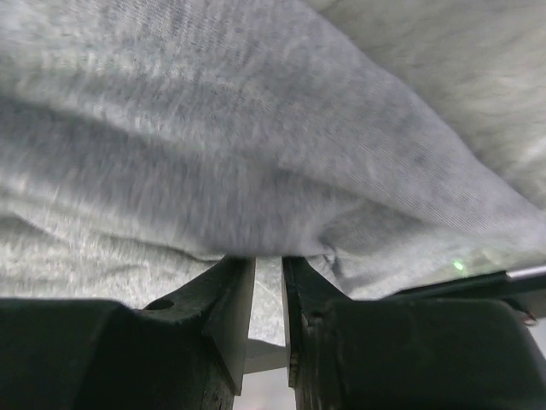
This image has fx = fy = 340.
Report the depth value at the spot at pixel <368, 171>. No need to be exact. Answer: 4 in
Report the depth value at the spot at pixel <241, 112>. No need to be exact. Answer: 4 in
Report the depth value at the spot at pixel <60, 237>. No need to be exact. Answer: 5 in
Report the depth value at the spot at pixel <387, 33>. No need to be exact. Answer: 4 in
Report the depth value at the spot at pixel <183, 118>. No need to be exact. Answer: 4 in
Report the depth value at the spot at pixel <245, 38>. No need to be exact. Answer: 3 in
